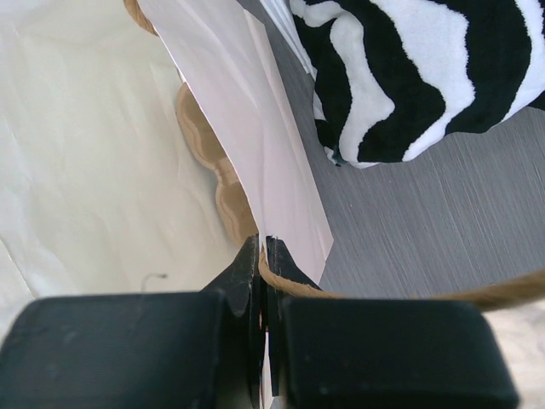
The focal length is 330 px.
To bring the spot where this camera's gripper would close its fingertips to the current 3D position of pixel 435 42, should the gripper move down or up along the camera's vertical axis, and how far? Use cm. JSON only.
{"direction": "up", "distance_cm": 16.5}

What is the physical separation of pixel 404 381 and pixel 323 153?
432mm

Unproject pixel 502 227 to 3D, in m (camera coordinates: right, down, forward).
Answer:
(0.335, 0.035, 0.482)

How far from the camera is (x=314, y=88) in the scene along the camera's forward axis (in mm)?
409

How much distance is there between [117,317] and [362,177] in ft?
1.471

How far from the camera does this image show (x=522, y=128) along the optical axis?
0.469 metres

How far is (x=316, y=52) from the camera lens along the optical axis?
38.9cm

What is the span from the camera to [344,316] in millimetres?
33

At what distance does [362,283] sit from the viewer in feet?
1.551

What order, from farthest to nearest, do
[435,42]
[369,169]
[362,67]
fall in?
1. [369,169]
2. [362,67]
3. [435,42]

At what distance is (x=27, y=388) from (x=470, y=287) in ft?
1.853

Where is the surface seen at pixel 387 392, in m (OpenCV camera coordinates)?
(0.010, 0.016, 0.029)

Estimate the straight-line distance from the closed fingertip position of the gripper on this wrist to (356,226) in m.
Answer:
0.336

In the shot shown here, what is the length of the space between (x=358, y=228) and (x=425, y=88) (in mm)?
208

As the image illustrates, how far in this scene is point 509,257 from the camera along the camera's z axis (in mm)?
488

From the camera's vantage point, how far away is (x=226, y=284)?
8.9 centimetres

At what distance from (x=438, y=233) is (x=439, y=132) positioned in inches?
7.13

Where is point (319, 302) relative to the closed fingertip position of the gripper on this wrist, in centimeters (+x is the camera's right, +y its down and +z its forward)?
(0.8, -0.8, -11.5)

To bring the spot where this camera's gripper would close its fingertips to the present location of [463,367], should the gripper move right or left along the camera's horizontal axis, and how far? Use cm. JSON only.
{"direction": "right", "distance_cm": 2.0}

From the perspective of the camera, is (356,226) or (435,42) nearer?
(435,42)

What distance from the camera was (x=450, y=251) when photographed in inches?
18.87

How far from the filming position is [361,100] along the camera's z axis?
35.7cm

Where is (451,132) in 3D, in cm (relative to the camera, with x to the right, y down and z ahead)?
(19.5, -7.9, 36.3)

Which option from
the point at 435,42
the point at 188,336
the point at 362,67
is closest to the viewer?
the point at 188,336

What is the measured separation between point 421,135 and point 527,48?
0.368ft

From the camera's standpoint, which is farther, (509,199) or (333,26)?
(509,199)

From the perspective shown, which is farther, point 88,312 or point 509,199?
point 509,199
